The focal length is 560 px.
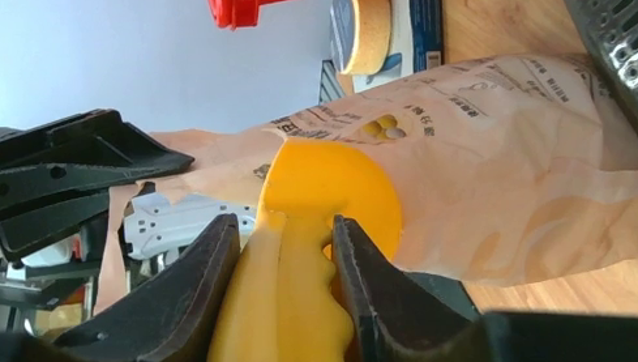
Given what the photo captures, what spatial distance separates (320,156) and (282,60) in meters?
0.801

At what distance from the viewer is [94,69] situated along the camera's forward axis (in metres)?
0.864

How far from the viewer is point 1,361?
0.033m

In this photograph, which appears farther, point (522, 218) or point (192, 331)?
point (522, 218)

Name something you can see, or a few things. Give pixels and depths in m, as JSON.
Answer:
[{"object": "yellow scoop", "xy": [298, 340], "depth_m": 0.084}]

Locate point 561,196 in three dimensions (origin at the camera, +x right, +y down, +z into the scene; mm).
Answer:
(115, 7, 275)

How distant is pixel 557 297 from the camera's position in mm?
443

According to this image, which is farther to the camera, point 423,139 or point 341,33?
point 341,33

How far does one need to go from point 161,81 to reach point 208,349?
883 millimetres

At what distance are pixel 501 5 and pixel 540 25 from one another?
0.177ft

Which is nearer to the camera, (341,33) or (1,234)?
(1,234)

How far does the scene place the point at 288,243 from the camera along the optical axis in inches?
4.98

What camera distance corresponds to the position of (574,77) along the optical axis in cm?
28.6

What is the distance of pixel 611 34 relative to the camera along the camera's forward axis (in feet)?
0.855

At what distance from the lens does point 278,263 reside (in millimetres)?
113

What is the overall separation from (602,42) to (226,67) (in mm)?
733

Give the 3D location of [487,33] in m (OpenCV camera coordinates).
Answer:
(0.145, -0.128, 0.487)

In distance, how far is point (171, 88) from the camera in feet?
3.025
